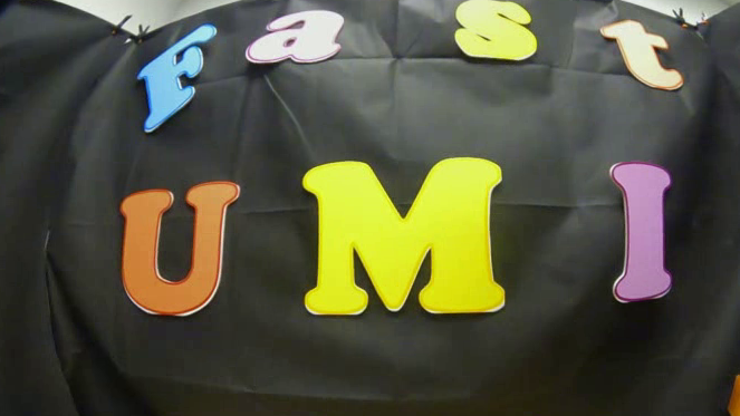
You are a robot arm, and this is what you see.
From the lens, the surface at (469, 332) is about 494 mm away.
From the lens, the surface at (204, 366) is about 531 mm away.
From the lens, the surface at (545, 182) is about 542 mm away.
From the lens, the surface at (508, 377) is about 469 mm away.
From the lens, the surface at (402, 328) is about 509 mm away.
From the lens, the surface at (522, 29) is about 639 mm away.
